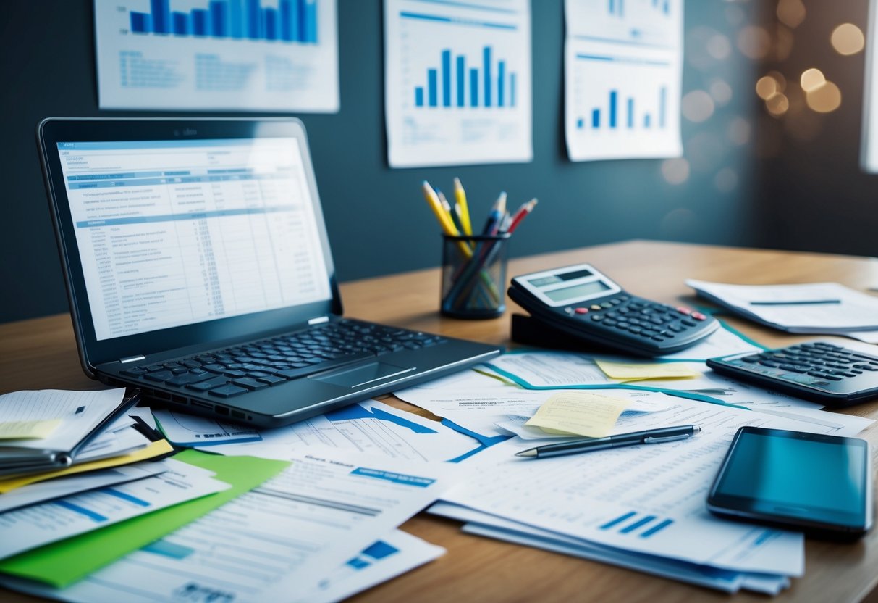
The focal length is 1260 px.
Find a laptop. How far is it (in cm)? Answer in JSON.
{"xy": [216, 272], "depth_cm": 100.0}
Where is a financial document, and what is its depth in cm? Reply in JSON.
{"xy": [639, 494], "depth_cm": 72.2}
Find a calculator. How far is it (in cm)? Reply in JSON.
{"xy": [606, 313], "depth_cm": 104.5}
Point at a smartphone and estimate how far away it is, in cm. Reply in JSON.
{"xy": [795, 482], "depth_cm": 72.0}
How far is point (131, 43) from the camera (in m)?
1.300
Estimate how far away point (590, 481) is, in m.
0.739
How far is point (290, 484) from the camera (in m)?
0.735
